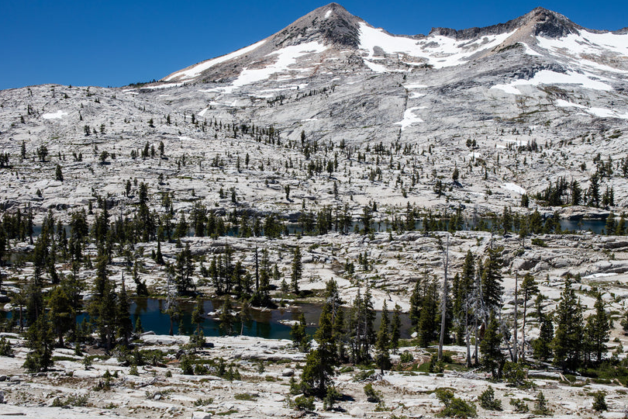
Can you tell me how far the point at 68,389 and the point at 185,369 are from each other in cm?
1071

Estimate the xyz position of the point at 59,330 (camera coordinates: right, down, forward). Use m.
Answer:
(-32.62, 15.60, 55.11)

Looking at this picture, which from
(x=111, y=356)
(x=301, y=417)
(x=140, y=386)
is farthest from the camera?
(x=111, y=356)

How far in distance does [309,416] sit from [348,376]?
620 inches

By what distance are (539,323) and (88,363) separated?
6238cm

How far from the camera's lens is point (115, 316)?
57.0 metres

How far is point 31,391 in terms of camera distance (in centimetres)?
2942

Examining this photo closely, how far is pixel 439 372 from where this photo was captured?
4330 cm

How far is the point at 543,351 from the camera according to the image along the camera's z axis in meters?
50.6

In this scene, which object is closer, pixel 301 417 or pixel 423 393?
pixel 301 417

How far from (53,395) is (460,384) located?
1280 inches

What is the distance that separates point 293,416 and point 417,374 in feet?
63.7

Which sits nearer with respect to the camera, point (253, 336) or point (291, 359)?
point (291, 359)

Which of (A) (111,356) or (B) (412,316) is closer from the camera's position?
(A) (111,356)

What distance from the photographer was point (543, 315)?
60.9 m

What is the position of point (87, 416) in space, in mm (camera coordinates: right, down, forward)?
(-13099, 12059, 24785)

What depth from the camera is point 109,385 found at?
32.4 m

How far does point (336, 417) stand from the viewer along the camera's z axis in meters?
27.8

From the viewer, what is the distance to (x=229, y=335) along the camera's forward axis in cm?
7246

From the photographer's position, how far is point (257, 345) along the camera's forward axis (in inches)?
2201

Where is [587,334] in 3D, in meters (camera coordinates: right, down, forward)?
(32.83, 15.11, 49.56)

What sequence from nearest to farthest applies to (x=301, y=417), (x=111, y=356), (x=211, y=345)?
(x=301, y=417) → (x=111, y=356) → (x=211, y=345)

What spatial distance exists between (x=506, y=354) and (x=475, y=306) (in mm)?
13456
